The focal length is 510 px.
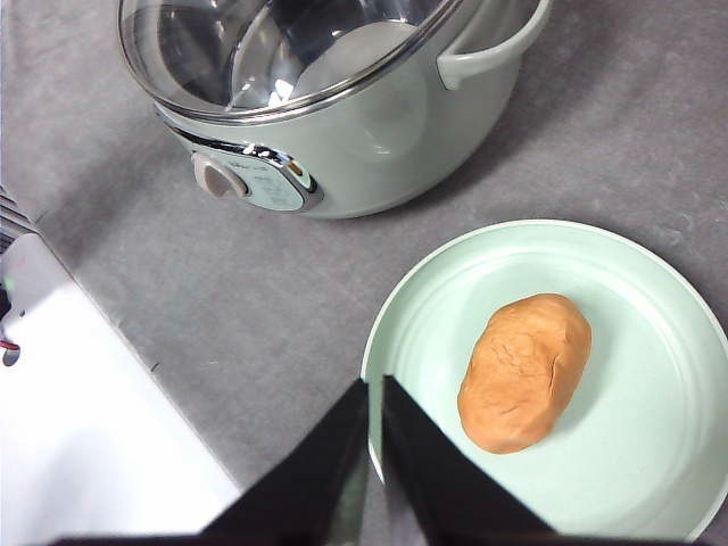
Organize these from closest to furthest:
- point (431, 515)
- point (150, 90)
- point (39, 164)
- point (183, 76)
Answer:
1. point (431, 515)
2. point (150, 90)
3. point (183, 76)
4. point (39, 164)

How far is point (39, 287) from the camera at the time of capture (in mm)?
465

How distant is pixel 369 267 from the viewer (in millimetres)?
370

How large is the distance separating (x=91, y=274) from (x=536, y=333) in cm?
37.9

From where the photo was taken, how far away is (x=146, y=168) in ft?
1.552

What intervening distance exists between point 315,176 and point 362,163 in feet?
0.097

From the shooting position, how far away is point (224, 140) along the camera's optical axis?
11.48 inches

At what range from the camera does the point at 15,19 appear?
0.634 m

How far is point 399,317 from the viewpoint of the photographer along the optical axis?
33.1 cm

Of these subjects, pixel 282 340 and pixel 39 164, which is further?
pixel 39 164

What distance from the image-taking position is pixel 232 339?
1.261ft

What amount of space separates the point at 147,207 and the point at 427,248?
259 mm

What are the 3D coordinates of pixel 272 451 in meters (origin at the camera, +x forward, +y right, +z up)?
(0.346, -0.068, -0.120)

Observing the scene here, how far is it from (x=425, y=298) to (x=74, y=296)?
1.029 feet

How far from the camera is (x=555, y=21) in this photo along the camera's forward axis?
0.391 metres

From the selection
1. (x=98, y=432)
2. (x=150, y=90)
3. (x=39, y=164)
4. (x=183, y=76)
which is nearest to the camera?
(x=150, y=90)

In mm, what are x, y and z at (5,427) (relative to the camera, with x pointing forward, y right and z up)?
(423, -303, -128)

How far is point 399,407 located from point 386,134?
20.7cm

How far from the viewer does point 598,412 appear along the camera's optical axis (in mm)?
290

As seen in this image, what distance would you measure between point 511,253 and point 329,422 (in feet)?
0.818

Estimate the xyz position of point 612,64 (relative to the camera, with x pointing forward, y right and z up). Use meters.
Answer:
(0.364, 0.168, 0.146)

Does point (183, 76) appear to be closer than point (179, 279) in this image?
Yes

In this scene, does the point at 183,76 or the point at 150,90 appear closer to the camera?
the point at 150,90
